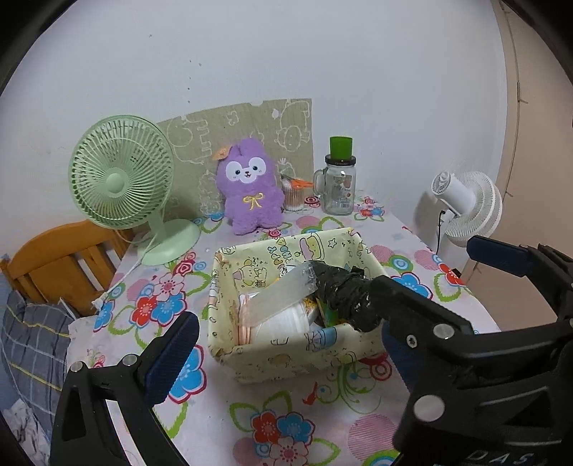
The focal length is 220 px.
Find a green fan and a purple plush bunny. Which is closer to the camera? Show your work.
Green fan: pixel (120, 172), depth ≈ 26.0 cm
Purple plush bunny: pixel (245, 174), depth ≈ 45.5 cm
Compare the depths: 26.0 < 45.5
Closer to the camera: green fan
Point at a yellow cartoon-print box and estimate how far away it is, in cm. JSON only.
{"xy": [249, 267], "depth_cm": 30.5}
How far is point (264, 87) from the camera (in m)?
0.425
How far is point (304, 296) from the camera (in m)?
0.219
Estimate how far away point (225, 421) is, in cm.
19.0
